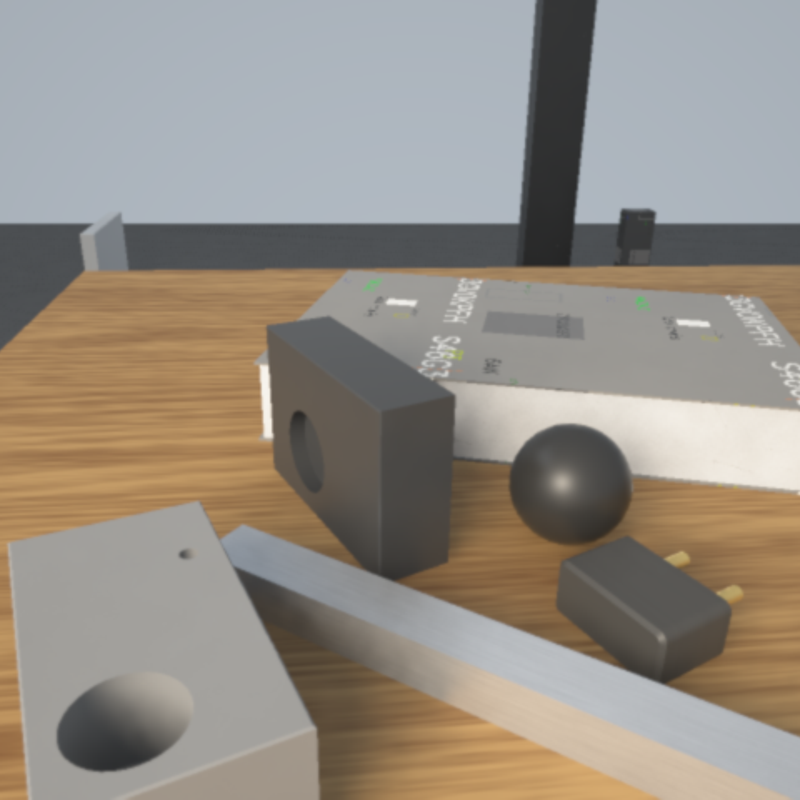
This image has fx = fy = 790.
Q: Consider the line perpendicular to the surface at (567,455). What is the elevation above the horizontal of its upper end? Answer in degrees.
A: 54
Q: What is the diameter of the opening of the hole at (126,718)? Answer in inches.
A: 1
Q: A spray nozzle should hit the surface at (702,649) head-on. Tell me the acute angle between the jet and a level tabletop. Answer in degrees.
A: 0
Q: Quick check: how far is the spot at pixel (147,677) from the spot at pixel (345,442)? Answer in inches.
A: 4
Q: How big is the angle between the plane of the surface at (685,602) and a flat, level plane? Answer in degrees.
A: 0
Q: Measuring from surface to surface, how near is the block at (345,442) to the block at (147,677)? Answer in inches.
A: 2
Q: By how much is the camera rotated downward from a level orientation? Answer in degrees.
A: 24
